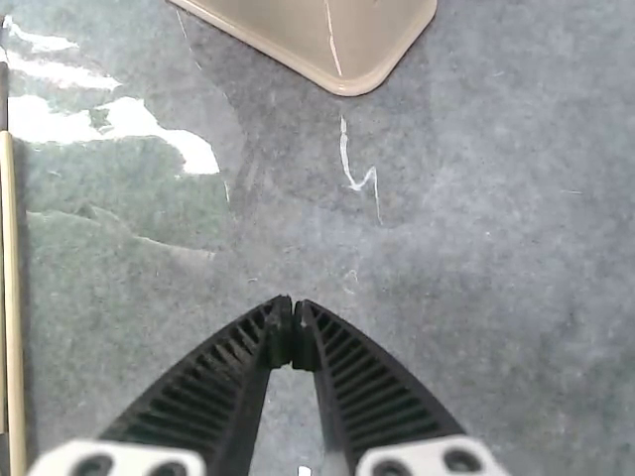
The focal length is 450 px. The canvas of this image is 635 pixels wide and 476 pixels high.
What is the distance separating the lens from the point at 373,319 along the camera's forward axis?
0.179m

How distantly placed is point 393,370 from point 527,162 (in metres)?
0.129

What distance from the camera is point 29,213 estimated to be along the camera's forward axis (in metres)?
0.218

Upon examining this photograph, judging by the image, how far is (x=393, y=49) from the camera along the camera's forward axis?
0.207 metres

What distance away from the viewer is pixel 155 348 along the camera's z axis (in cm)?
18.9

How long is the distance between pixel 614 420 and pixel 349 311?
10.1cm

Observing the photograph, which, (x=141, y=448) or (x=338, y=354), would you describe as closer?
(x=141, y=448)

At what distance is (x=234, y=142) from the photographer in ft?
0.699

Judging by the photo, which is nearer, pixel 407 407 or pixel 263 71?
pixel 407 407

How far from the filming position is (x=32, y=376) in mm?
193

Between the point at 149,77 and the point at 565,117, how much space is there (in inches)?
7.87

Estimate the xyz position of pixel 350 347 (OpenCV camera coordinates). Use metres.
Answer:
(0.006, 0.027, 0.110)

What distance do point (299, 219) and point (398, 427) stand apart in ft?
0.405

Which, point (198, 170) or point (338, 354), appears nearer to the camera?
point (338, 354)

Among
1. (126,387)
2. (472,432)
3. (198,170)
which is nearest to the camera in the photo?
(472,432)

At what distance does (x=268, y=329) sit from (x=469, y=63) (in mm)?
160

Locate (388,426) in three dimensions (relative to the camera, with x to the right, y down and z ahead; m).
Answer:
(0.012, 0.035, 0.084)

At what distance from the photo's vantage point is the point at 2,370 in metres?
0.191

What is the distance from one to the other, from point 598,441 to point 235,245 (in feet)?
0.513

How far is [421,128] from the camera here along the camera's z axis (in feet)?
0.658

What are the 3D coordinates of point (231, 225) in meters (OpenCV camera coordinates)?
(-0.043, -0.006, 0.200)

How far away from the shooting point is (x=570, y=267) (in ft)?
0.569

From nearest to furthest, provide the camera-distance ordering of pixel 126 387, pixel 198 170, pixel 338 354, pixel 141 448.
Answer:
pixel 141 448 < pixel 338 354 < pixel 126 387 < pixel 198 170
